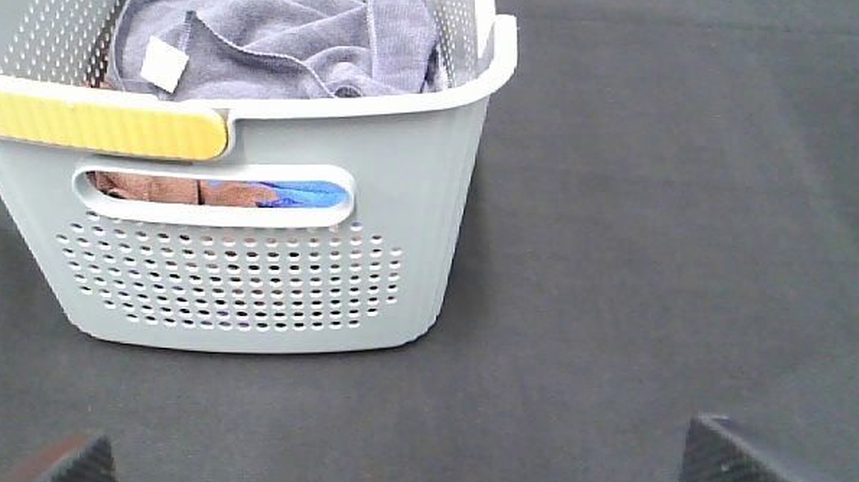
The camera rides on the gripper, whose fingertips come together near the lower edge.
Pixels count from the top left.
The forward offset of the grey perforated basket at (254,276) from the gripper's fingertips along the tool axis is 23.6 centimetres.
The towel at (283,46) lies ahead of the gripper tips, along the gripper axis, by 41.8 centimetres.
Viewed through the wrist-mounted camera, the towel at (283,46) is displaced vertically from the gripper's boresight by 5.3 centimetres up.
